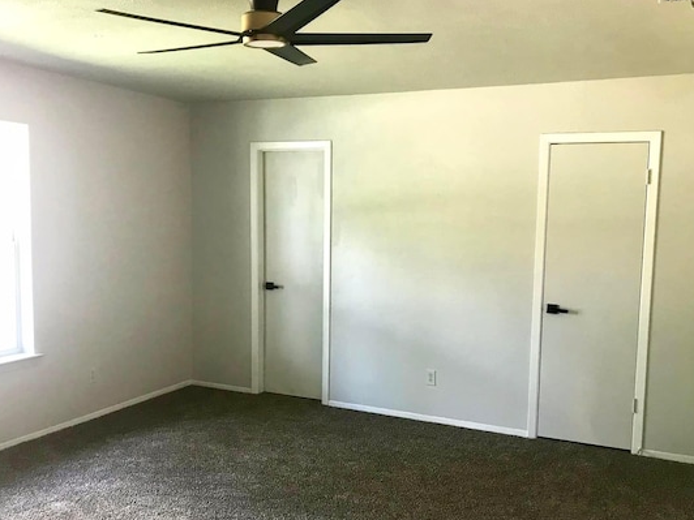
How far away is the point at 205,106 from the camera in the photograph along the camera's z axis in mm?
5463

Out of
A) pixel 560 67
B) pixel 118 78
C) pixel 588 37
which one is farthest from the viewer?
pixel 118 78

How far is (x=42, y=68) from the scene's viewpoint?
13.8 ft

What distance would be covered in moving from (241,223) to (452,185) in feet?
5.85

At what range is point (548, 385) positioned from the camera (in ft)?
14.4

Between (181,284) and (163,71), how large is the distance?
198 centimetres

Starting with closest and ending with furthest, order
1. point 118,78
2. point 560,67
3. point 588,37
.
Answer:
point 588,37 < point 560,67 < point 118,78

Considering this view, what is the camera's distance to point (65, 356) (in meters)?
4.53

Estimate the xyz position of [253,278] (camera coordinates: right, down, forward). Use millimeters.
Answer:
(-758, 150, 5381)

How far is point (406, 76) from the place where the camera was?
13.7 ft

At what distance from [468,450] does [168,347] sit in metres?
2.63

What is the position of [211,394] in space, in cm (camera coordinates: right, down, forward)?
(-111, 110, 540)

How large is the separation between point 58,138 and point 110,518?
2.51 m

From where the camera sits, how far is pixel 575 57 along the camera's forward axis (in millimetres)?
3558

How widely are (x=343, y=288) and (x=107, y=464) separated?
206 cm

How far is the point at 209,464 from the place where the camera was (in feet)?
12.8

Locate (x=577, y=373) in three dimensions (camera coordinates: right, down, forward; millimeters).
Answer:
(1506, 743, 4300)

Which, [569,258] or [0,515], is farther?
[569,258]

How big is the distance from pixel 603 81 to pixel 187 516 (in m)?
3.47

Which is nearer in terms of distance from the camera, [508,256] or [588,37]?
[588,37]

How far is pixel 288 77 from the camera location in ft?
14.1

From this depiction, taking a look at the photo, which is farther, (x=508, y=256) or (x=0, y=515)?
(x=508, y=256)

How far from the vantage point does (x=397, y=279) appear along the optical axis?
4.82 metres
